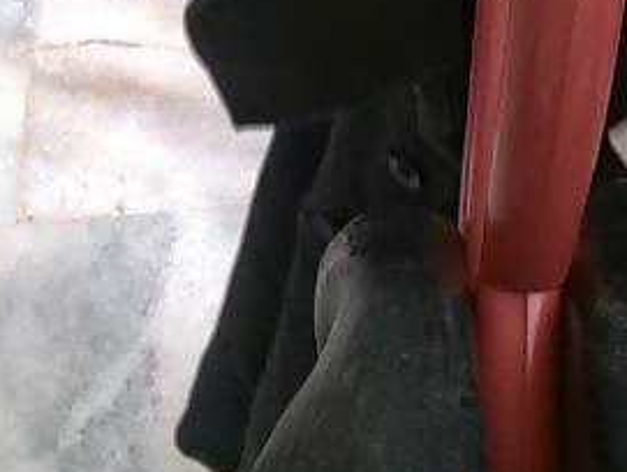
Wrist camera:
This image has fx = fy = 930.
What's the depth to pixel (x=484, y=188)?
Approximately 78 millimetres
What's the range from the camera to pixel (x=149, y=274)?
Approximately 866 millimetres
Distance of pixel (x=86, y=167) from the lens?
Approximately 918 millimetres
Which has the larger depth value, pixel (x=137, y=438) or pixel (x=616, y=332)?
Pixel (x=137, y=438)
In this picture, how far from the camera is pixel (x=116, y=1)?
Approximately 1028 millimetres
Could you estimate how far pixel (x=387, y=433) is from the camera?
Approximately 60 millimetres
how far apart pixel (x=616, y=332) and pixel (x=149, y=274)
Approximately 816 millimetres
